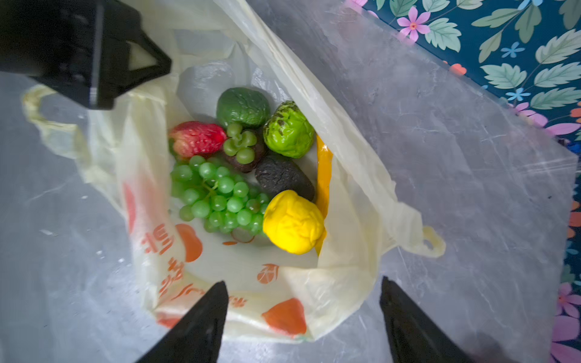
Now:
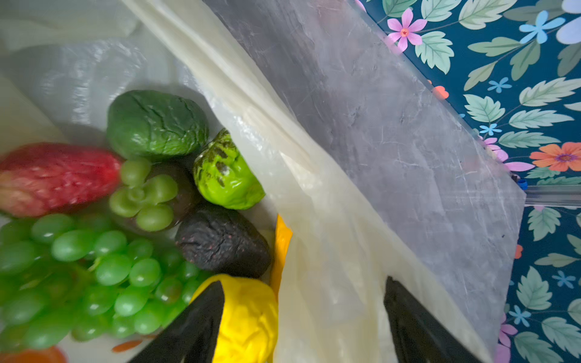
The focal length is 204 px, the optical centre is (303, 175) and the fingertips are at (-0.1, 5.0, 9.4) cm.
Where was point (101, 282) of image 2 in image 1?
[220, 191]
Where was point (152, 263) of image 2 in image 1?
[244, 184]
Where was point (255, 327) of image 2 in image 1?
[307, 215]
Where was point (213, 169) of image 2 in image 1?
[276, 125]
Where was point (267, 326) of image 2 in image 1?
[315, 218]
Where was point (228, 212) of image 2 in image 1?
[285, 157]
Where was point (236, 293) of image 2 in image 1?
[294, 194]
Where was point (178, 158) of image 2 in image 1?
[253, 129]
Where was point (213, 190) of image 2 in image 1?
[276, 139]
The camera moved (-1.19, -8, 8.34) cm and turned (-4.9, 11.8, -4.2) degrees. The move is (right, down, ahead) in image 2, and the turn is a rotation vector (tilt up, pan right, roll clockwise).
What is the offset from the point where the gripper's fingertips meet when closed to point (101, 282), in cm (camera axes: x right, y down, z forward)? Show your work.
Match in image 1: (220, 191)
Lens distortion: small
Without the rotation = (220, 191) rotated by (4.9, -11.8, 4.2) degrees = (166, 166)
Parallax in y = 166 - 282 = -116 px
Pixels from centre = 166 - 175 = -9 px
Depth = (focal length * move down - pixels from centre * move ahead) / parallax = (204 * (-8) - (-9) * 8.34) / (-116) = (-1632 - (-75.06)) / (-116) = -1556.94 / (-116) = 13.4 cm
Right of the camera: about -13.4 cm
Down from the camera: about 6.7 cm
Offset = (right, down, depth) - fingertips = (-13.4, 6.7, 13.4) - (-0.1, 5.0, 9.4) = (-13.3, 1.7, 4.0) cm
If I closed now, would that point be between the fingertips? no
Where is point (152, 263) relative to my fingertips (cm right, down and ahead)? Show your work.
Match in image 1: (244, 184)
Lens distortion: small
Without the rotation = (244, 184) rotated by (4.9, -11.8, 4.2) degrees = (195, 160)
Parallax in y = 160 - 263 = -103 px
Pixels from centre = 160 - 175 = -15 px
Depth = (focal length * move down - pixels from centre * move ahead) / parallax = (204 * (-8) - (-15) * 8.34) / (-103) = (-1632 - (-125.1)) / (-103) = -1506.9 / (-103) = 14.6 cm
Right of the camera: about -10.9 cm
Down from the camera: about 6.0 cm
Offset = (right, down, depth) - fingertips = (-10.9, 6.0, 14.6) - (-0.1, 5.0, 9.4) = (-10.8, 1.0, 5.2) cm
If I closed now, would that point be between the fingertips? no
